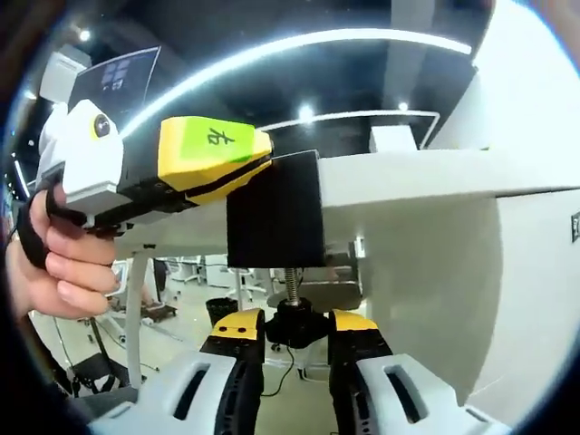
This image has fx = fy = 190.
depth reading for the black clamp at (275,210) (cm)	8.5
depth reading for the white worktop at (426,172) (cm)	7.6
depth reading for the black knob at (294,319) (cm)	9.4
